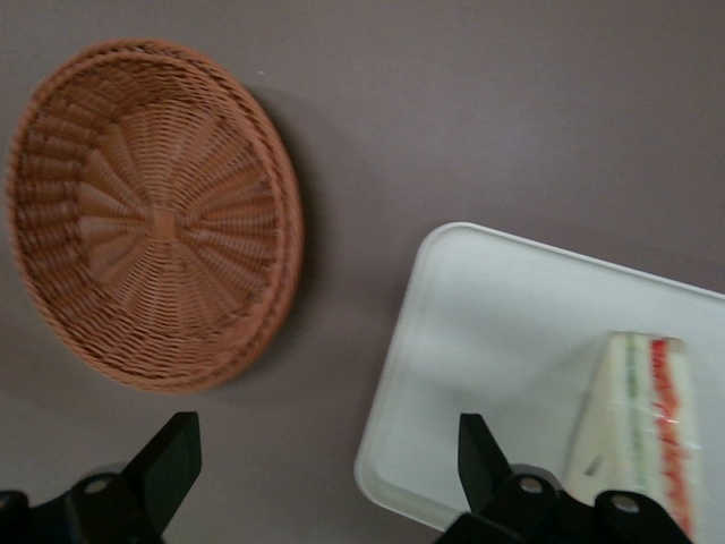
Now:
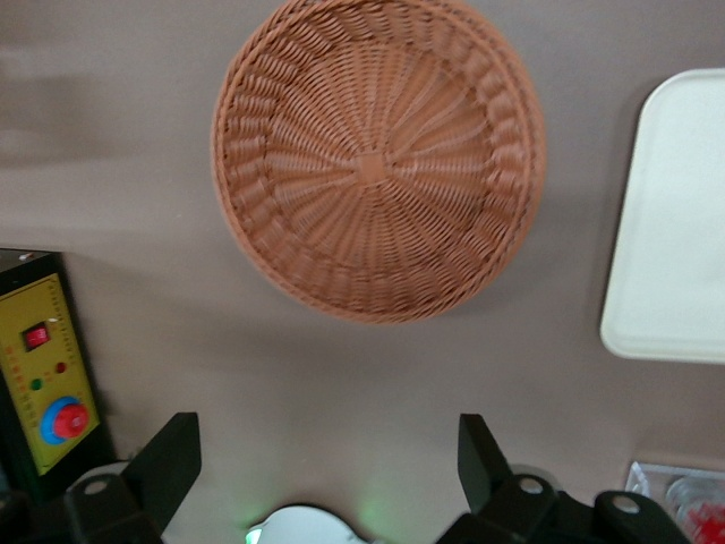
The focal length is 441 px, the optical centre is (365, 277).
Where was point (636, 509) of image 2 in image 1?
on the gripper
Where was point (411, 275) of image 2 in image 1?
[184, 345]
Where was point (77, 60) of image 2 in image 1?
out of view
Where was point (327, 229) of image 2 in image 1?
[117, 271]
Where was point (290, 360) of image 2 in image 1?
[61, 396]
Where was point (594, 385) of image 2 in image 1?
[343, 526]
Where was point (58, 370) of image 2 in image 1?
out of view
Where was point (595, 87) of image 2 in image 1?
[384, 212]
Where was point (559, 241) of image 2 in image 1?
[330, 356]
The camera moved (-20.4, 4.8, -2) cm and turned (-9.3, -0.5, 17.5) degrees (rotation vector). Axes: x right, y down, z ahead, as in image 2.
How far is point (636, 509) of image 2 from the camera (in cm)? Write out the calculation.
Same point in image 1: it moves with the camera, so can't triangulate
Depth by eye ≈ 9.2 cm
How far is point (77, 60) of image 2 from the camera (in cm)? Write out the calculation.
Same point in image 1: out of view, so can't triangulate
Depth by eye ≈ 44.9 cm
